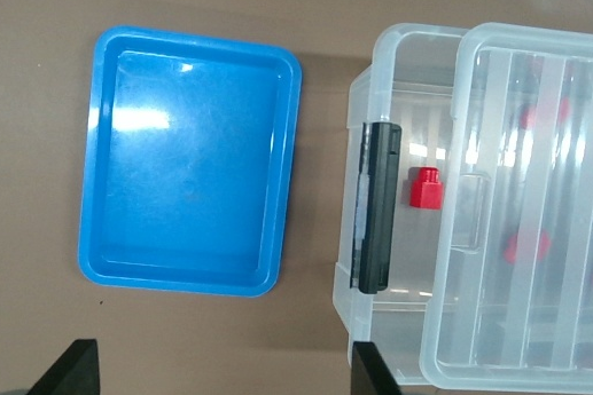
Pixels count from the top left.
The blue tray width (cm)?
26.3 cm.
